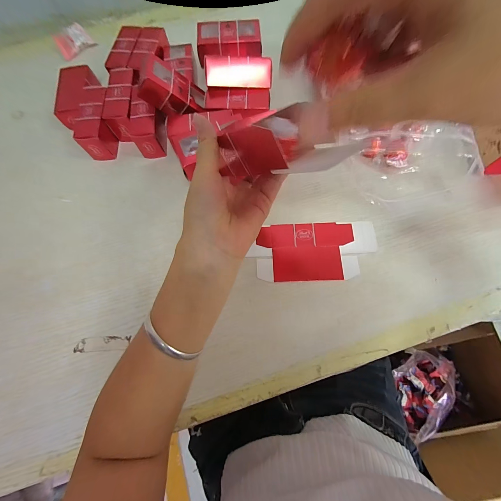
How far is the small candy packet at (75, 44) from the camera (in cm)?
42.2
